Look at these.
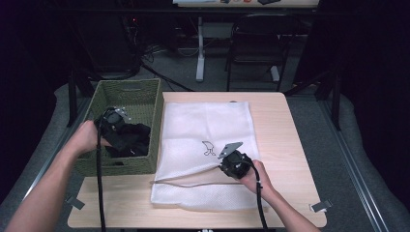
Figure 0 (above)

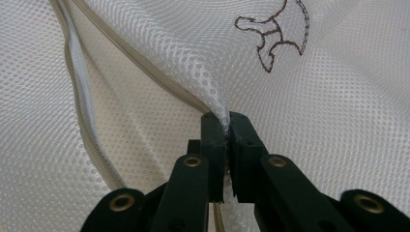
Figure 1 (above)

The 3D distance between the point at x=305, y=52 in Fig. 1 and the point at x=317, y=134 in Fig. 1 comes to 8.6 centimetres.
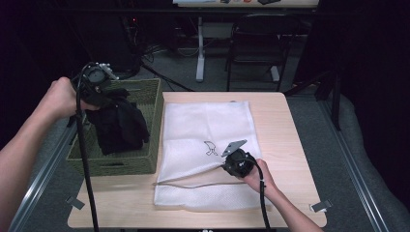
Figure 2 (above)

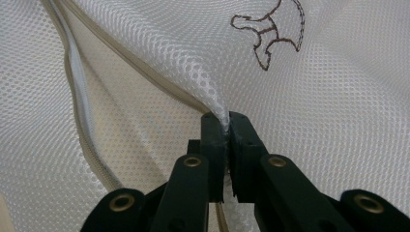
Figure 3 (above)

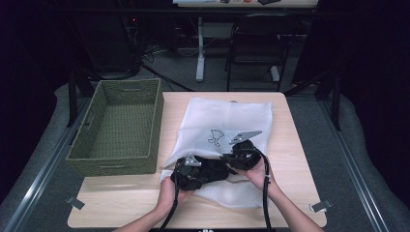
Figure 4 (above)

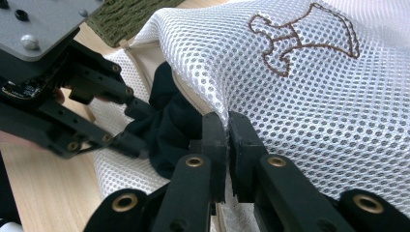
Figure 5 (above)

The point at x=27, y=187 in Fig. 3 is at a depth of 12.5 centimetres.
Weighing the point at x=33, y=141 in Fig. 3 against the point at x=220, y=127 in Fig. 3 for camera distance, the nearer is the point at x=220, y=127 in Fig. 3.
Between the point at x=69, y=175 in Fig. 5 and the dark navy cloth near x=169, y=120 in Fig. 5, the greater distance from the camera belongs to the point at x=69, y=175 in Fig. 5.
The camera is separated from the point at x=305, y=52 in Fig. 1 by 20.8 centimetres.
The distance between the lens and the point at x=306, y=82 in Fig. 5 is 16.9 centimetres.
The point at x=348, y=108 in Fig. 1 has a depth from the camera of 18.4 centimetres.
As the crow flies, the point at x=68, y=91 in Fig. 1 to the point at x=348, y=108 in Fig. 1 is 23.3 centimetres.
